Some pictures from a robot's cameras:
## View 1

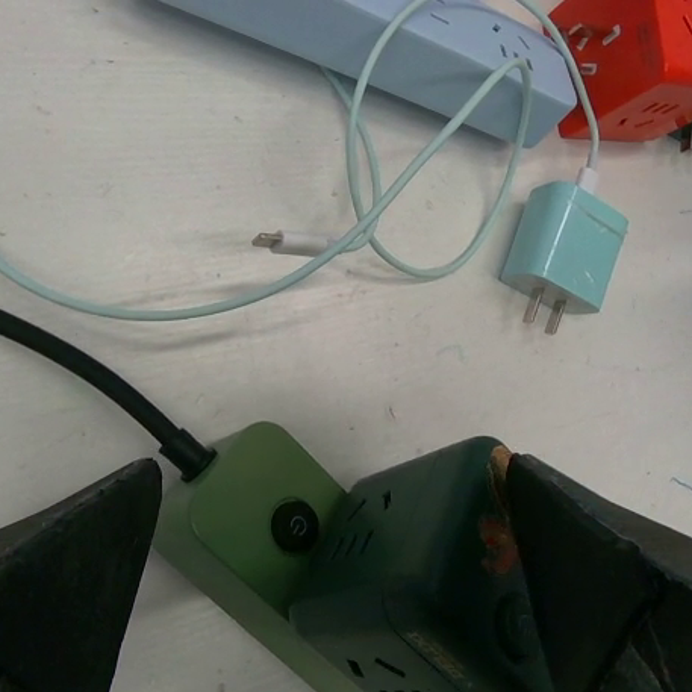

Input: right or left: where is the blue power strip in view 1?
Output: Right
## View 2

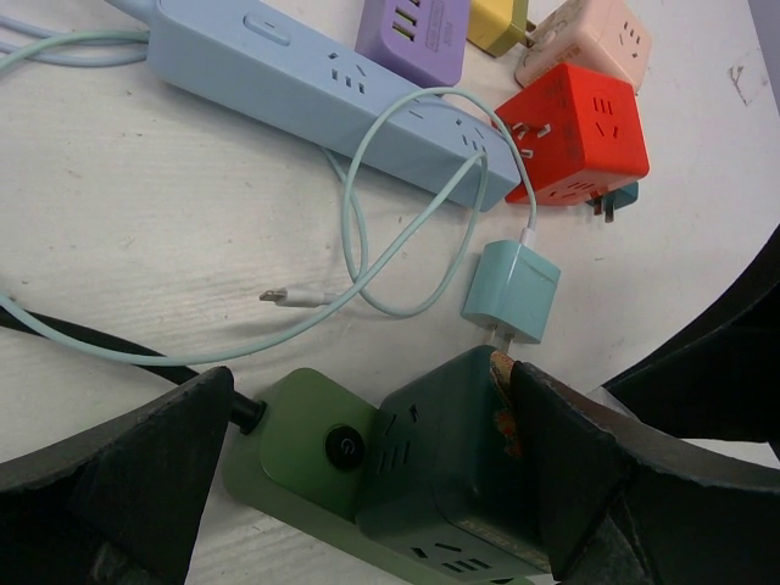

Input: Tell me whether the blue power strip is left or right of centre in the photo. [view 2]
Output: Left
